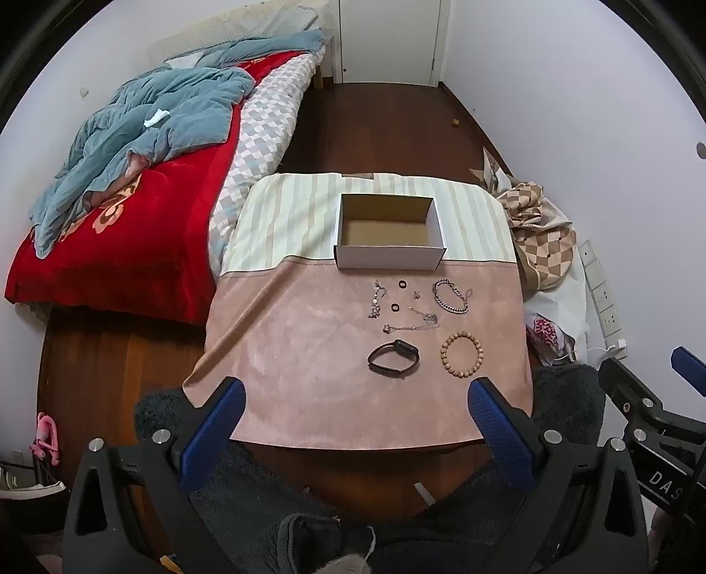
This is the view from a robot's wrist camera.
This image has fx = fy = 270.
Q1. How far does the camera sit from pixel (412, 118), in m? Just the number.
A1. 1.511

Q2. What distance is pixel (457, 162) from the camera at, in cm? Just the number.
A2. 130.1

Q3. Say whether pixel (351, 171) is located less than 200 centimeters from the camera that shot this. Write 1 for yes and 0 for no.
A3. 1

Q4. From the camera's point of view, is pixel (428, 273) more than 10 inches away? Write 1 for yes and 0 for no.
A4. 1

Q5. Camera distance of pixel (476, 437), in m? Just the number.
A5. 0.351

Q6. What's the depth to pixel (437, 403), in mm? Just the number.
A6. 378

